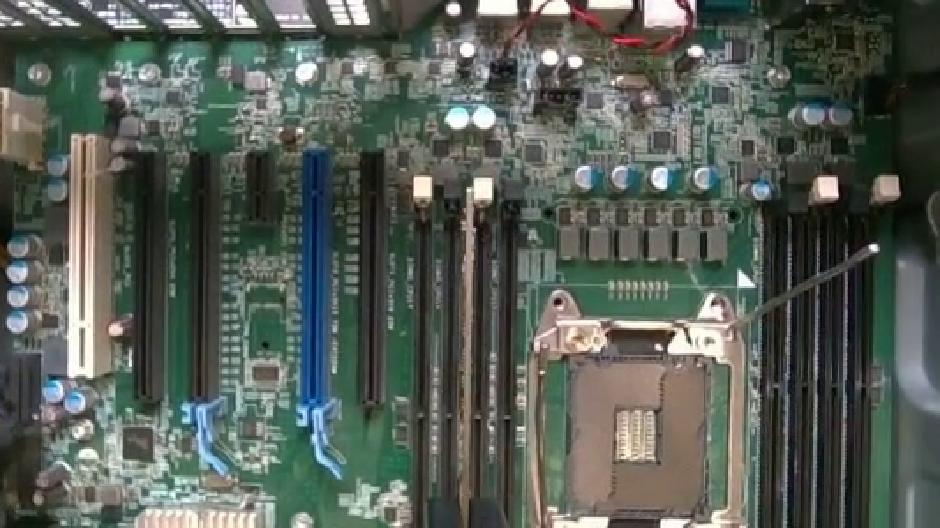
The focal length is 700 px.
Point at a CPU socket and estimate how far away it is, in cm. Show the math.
Position in the image: (632, 419)
Edge pixels: (528, 437), (745, 437)
Size in the image = 745 - 528 = 217 px
Real size ~ 7.8 cm
Distance = focal length * real size / size in the image = 700 * 7.8 / 217 = 25.2 cm
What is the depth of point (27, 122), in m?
0.243
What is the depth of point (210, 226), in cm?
25.4
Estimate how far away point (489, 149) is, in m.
0.252
